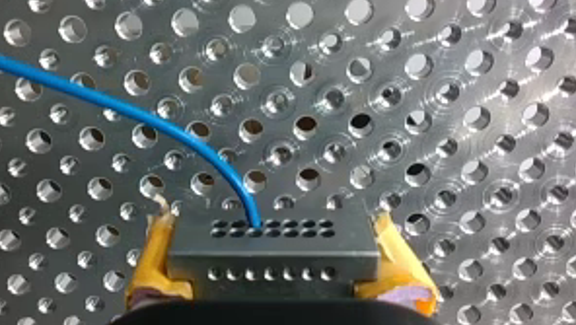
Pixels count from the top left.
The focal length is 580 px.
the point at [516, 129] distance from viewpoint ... 21.3 cm
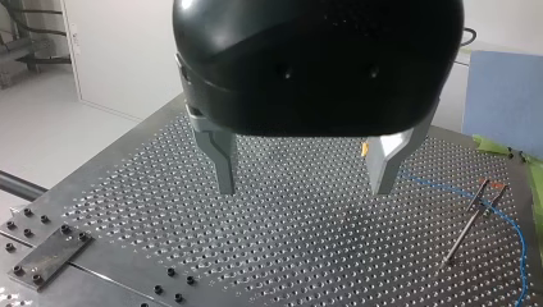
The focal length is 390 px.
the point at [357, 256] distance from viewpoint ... 61.1 cm
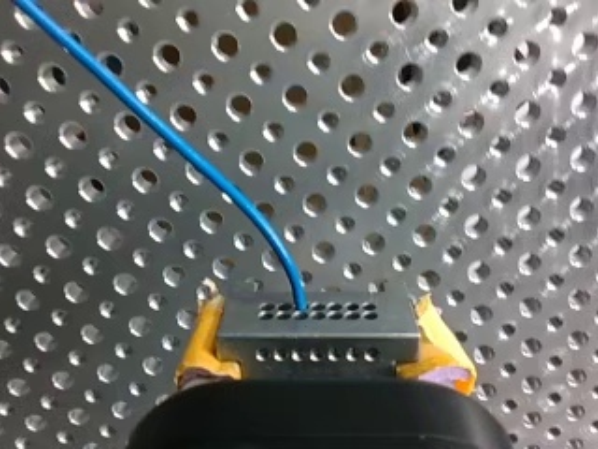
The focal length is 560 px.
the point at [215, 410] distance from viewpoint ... 8.2 cm
